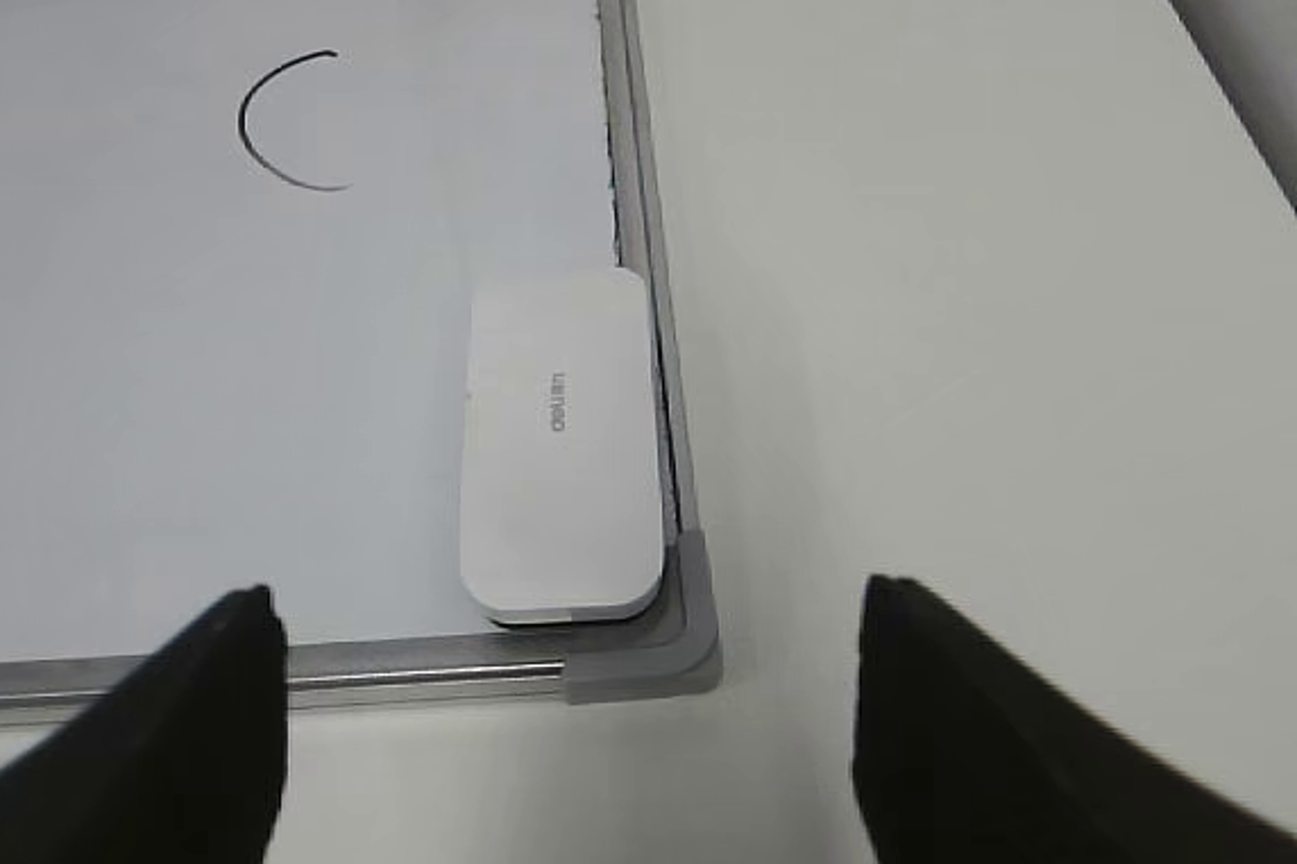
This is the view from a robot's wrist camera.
| the white eraser depth | 34.4 centimetres |
| the white eraser real width | 6.0 centimetres |
